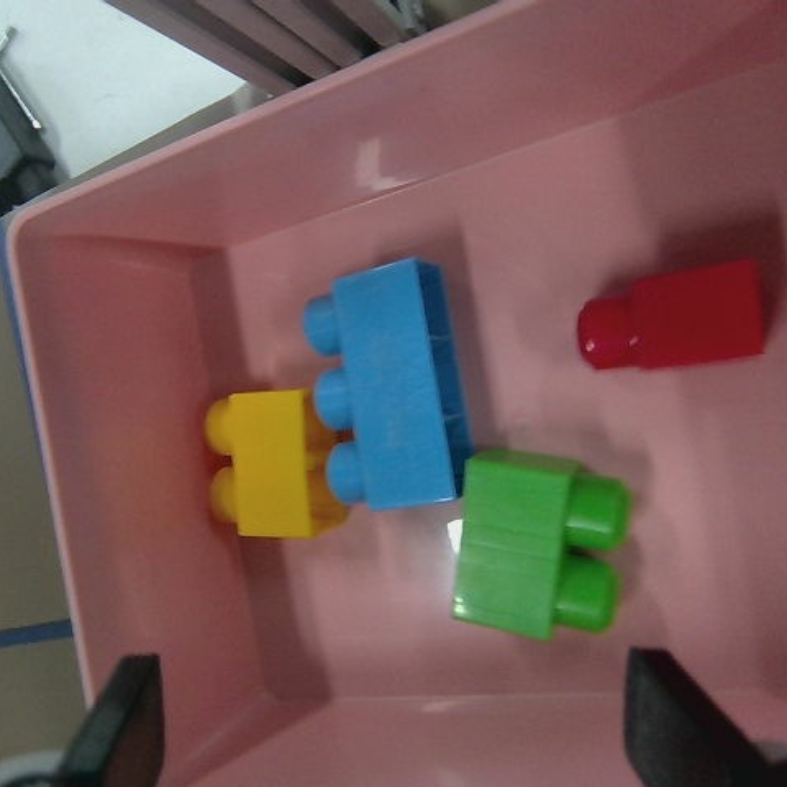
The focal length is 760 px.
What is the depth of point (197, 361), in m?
0.378
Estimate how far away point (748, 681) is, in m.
0.280
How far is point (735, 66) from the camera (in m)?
0.263
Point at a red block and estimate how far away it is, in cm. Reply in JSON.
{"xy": [699, 315], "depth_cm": 26.0}
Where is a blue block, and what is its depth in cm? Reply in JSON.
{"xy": [397, 394], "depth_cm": 29.8}
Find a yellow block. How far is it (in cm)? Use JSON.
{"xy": [272, 491], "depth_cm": 32.7}
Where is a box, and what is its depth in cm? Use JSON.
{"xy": [556, 151], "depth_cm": 29.8}
